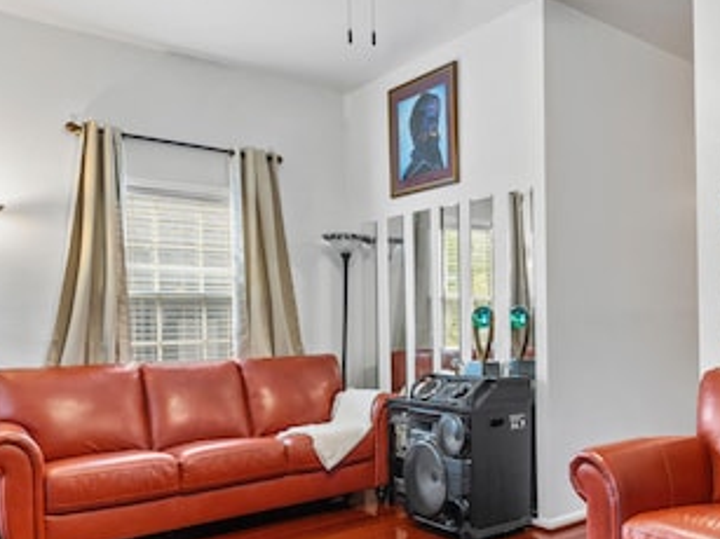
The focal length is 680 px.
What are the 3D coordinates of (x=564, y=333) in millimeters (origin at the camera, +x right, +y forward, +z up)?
(1141, 3653, -358)

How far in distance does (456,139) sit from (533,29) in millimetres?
843

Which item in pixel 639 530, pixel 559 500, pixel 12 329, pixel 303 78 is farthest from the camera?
pixel 303 78

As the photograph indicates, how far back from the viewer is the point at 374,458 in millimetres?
4235

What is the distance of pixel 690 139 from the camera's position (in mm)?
4305

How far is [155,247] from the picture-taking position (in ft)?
15.8

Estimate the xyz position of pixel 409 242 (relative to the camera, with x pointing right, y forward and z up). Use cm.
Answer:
(36, 473, 18)

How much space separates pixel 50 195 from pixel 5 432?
60.3 inches

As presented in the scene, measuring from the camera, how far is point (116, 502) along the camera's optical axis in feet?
11.7

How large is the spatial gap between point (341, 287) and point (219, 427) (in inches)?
60.8

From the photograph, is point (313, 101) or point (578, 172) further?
point (313, 101)

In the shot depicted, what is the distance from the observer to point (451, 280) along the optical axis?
14.3 feet

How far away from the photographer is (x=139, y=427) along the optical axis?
414cm

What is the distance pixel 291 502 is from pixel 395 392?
1.10 metres

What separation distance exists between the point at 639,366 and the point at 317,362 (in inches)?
84.4

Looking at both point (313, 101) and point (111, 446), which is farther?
point (313, 101)

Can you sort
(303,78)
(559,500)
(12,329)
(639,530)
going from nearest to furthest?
(639,530), (559,500), (12,329), (303,78)

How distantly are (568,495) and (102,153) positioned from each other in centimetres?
342

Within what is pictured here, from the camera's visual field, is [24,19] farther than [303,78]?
No

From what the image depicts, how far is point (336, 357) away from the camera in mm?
5126

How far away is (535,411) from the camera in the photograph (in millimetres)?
3681

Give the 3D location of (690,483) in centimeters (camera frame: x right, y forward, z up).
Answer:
(115, 217, -75)

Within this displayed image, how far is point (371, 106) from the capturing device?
5.29 metres
